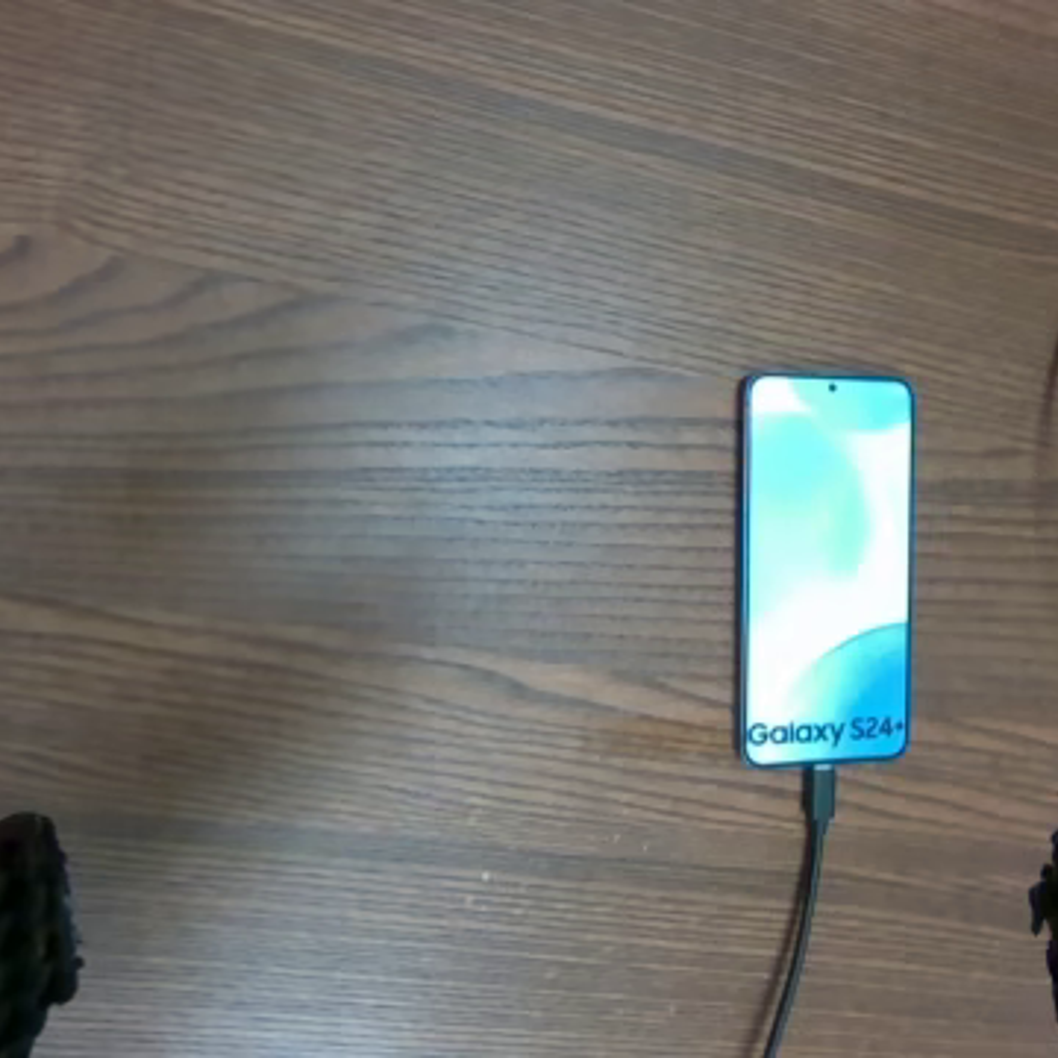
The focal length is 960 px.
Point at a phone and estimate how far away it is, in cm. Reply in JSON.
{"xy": [827, 512], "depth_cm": 38.6}
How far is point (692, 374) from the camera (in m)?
0.380
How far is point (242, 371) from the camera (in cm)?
34.0
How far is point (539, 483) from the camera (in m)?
0.367
